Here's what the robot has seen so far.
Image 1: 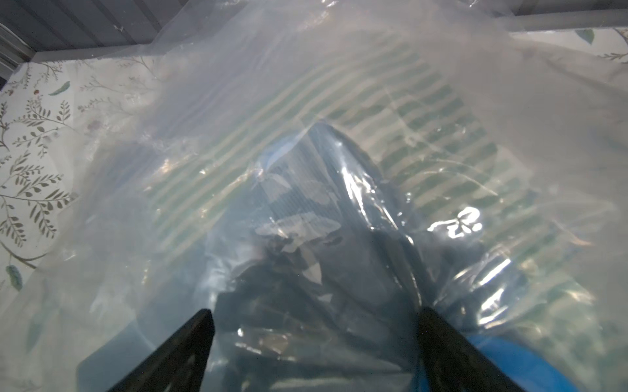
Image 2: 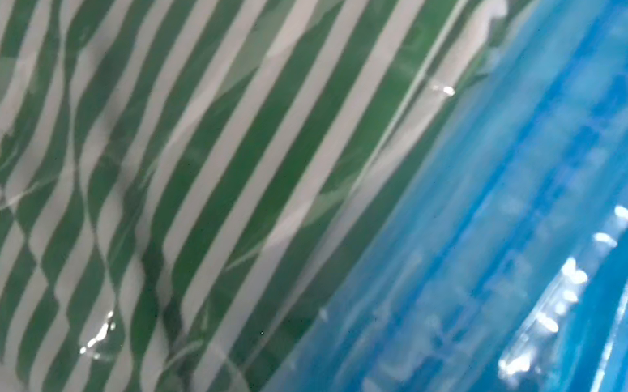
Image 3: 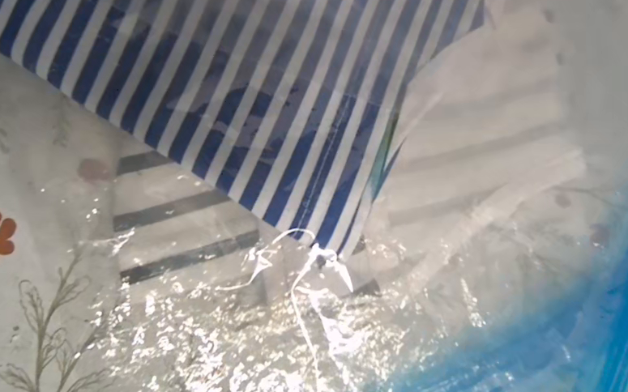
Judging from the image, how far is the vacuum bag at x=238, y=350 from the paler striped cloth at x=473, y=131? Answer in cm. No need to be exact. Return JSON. {"result_cm": 13}
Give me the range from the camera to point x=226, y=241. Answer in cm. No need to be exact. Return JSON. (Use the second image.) {"result_cm": 12}
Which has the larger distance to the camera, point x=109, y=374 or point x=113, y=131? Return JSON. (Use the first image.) {"result": "point x=113, y=131"}
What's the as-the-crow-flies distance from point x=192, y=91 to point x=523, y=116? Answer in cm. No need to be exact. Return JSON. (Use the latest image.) {"result_cm": 14}
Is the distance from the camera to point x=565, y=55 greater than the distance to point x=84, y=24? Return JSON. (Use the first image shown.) {"result": false}
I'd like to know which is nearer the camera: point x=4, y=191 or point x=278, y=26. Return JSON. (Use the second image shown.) {"result": "point x=278, y=26"}
